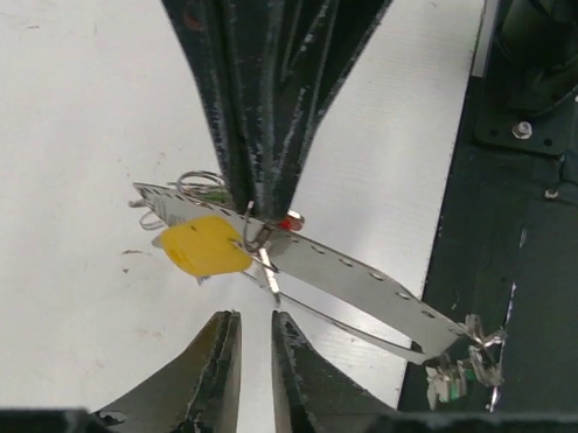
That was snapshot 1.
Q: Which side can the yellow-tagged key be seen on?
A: left
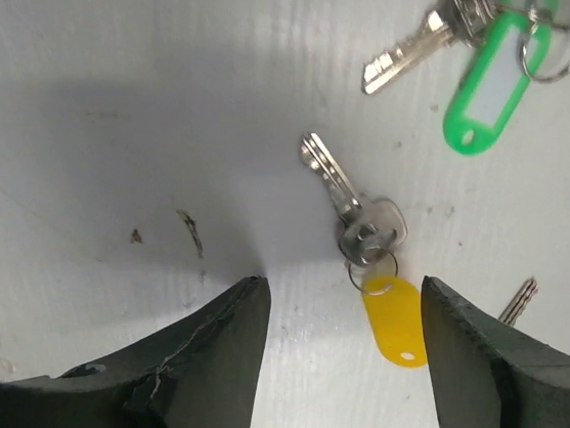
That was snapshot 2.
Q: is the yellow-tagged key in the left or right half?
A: right
